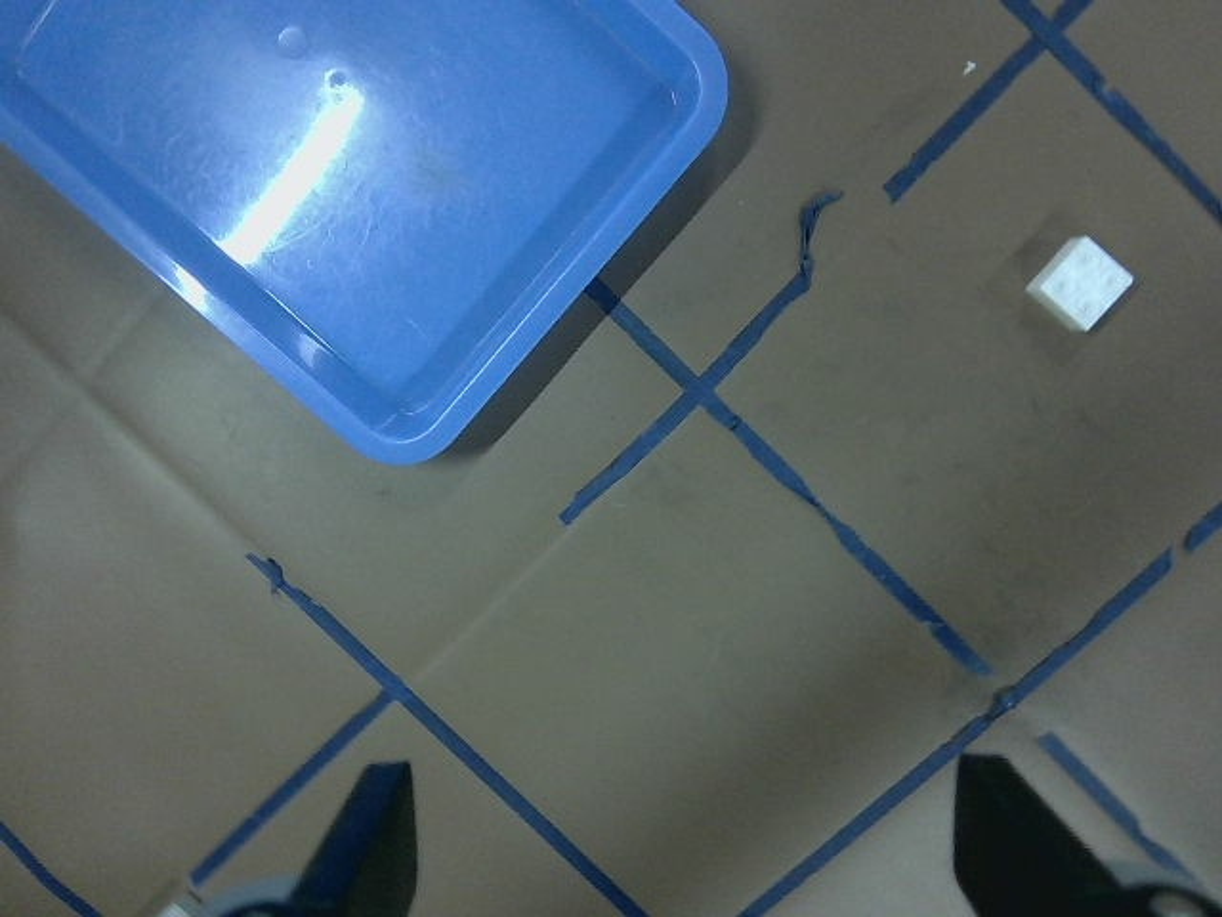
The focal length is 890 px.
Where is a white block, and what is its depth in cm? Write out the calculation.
Pixel: (1083, 281)
Edge pixels: (1052, 258), (1107, 308)
Apparent size = √((1107 - 1052)² + (308 - 258)²) = 74 px
Actual size ≈ 3.6 cm
Depth = focal length · actual size / apparent size = 890 · 3.6 / 74 = 43.3 cm
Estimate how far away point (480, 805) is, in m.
0.512
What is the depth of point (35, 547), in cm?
51.0
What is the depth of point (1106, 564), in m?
0.464
